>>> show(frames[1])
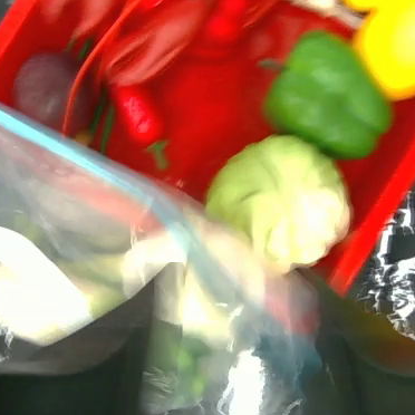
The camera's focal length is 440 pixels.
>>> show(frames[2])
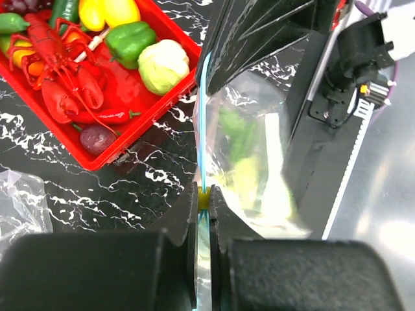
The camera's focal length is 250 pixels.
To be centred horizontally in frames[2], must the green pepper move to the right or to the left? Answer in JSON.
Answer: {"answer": "right"}
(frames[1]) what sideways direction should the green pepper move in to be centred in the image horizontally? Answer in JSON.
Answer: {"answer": "left"}
